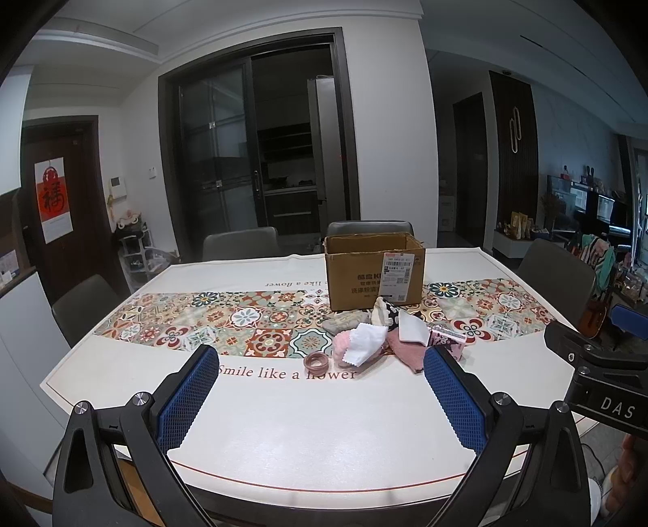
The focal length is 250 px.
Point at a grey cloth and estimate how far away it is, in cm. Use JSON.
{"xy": [344, 322], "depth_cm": 53.1}
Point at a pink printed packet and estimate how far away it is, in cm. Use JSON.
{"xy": [446, 338], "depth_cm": 40.2}
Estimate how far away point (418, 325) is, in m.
0.49
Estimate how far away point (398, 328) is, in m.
0.49
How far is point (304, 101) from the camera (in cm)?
303.9
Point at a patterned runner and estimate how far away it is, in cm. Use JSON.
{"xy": [226, 320], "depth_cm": 61.0}
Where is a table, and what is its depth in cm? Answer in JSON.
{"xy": [282, 425], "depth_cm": 33.2}
